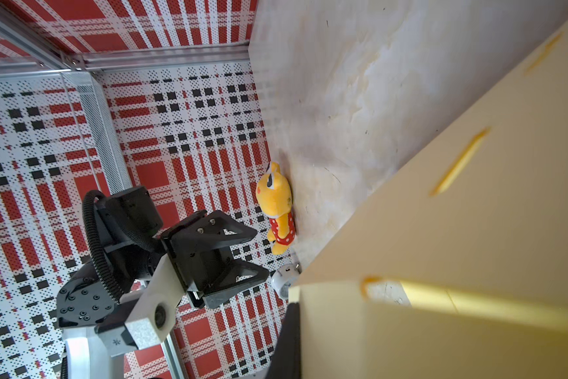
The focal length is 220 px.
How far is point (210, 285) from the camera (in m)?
0.272
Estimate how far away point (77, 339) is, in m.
0.278
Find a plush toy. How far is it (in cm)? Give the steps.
Position in the image: (272, 187)
Edges: (263, 211), (291, 204)
Size in the image = √((291 - 263)² + (211 - 204)²) = 29 px
Actual size ≈ 6.9 cm
Distance from the camera = focal length × actual size / size in the image = 220 × 6.9 / 29 = 52.3 cm
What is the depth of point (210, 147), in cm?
67.9
